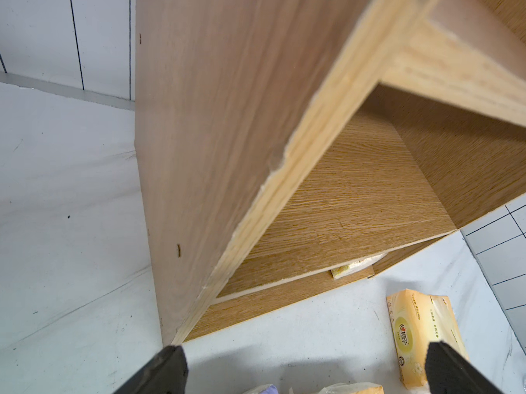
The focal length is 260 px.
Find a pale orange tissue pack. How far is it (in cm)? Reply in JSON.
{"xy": [422, 315], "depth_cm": 38.8}
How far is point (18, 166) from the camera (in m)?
0.284
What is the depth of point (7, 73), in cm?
33.8
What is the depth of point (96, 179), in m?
0.314
